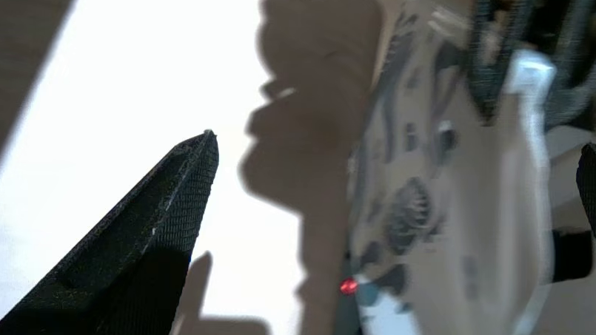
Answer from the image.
Tell me how far into the scene the point at (158, 35) sits, measured from the camera. Reply in plain English.
32.2cm.
What's the z-distance of the point at (26, 175) from the camera? Reply in plain English.
Approximately 28.2cm.
Checking: how far is the point at (73, 89) from my camera right now? Reply in plain English.
30.2cm from the camera.
Guess how far the point at (329, 144) is from the lens. Reply in plain English.
Maybe 32.2cm.
camera to the point at (260, 229) distance pls
Reply in plain English.
Close to 29.8cm.
Distance of the point at (271, 246) from the lens? Reply in plain English.
The camera is 29.6cm from the point at (271, 246).
How far off is the point at (224, 196) from whoever took this picture? Reply in plain English.
Maybe 29.9cm.
Please determine how far apart the point at (26, 175) and the point at (329, 144) are. Reply in plain English.
roughly 17.6cm
